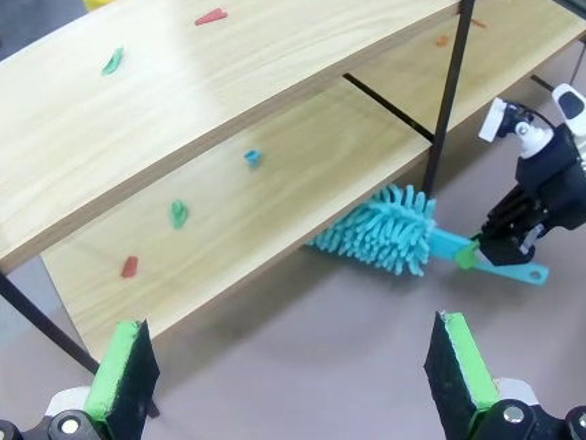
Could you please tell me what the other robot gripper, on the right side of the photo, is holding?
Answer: a teal fluffy duster
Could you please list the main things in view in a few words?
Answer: wooden shelves, duster, small colourful scraps, robot grippers
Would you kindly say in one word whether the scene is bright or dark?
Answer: bright
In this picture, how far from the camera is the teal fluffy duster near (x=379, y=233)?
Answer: 538 mm
